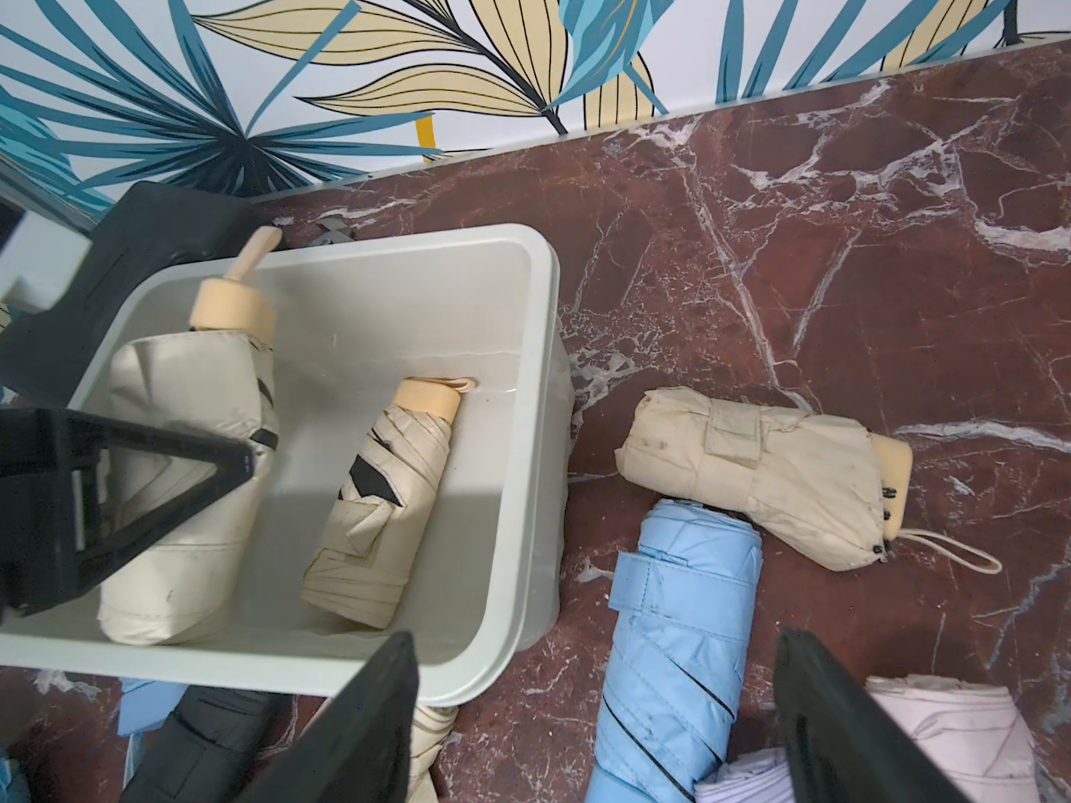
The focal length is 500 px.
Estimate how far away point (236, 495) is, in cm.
26.1
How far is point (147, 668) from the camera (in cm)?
21.4
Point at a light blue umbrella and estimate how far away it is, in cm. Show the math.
Pixel: (682, 595)
Edges: (610, 658), (743, 679)
Span in pixels = √((743 - 610)² + (679 - 658)²) = 135 px
True span ≈ 7.2 cm
Distance = focal length · true span / span in pixels = 500 · 7.2 / 135 = 26.7 cm
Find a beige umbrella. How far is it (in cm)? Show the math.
Pixel: (801, 471)
Edges: (638, 405), (1001, 565)
Span in pixels = √((1001 - 638)² + (565 - 405)²) = 397 px
True span ≈ 21.9 cm
Distance = focal length · true span / span in pixels = 500 · 21.9 / 397 = 27.6 cm
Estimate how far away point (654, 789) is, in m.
0.252
